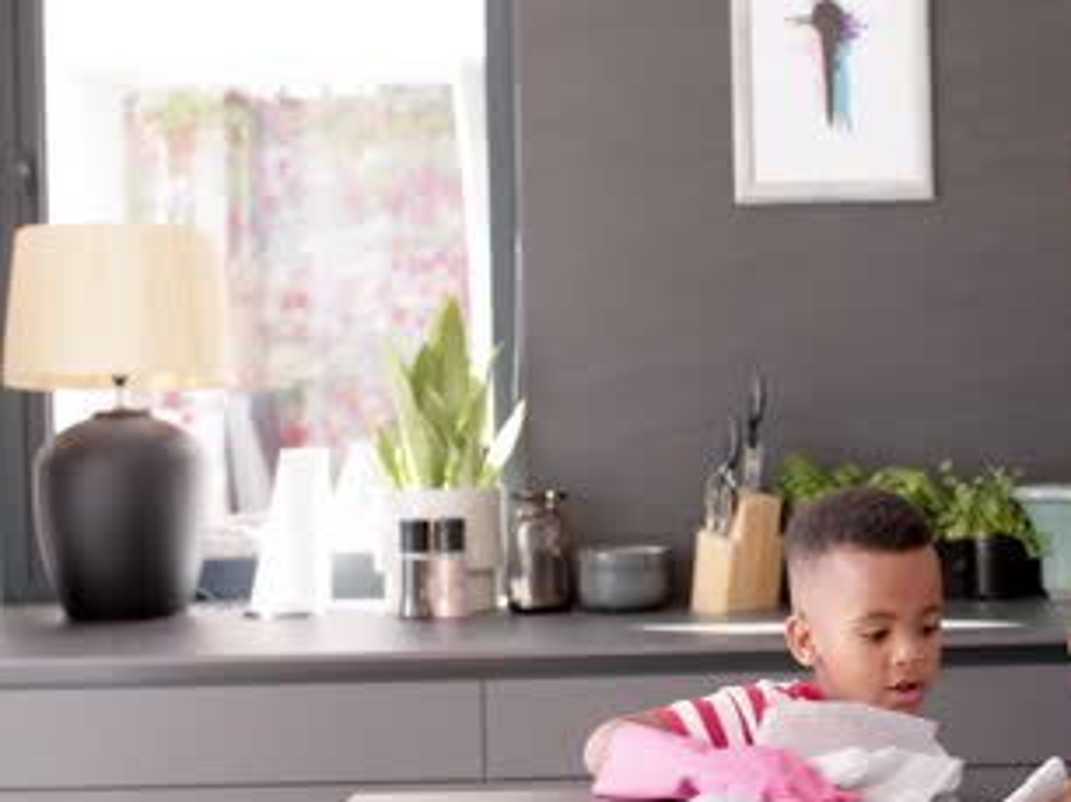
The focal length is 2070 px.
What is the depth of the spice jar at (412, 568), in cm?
340.6
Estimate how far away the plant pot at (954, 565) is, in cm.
355.3
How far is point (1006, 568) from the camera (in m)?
3.49
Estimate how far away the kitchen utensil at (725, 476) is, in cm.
350.0
